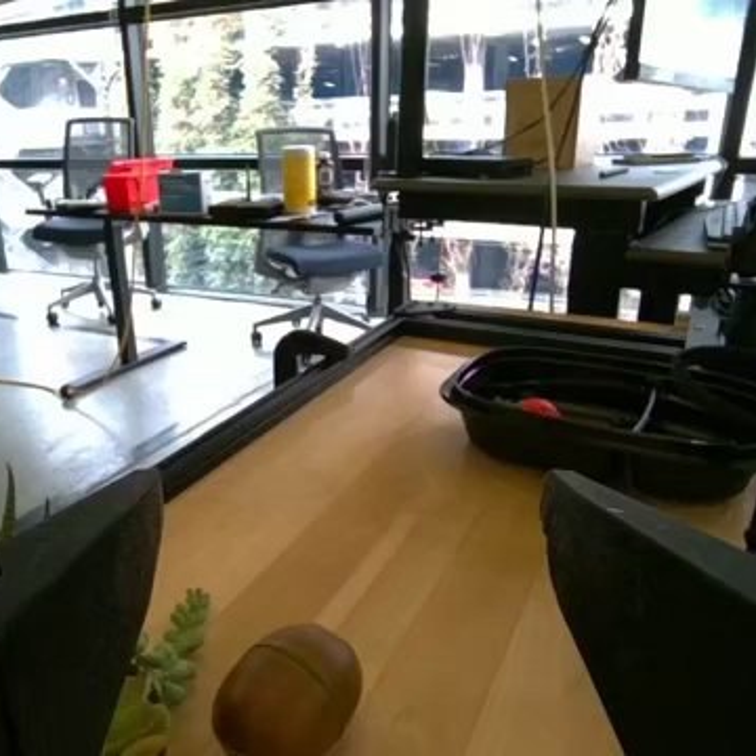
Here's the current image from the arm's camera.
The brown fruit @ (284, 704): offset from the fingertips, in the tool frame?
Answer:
left by 0.014 m / down by 0.145 m / forward by 0.102 m
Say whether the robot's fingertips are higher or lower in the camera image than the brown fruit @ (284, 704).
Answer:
higher
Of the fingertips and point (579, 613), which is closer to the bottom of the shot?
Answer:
point (579, 613)
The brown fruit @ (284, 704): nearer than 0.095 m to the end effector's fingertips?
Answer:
no
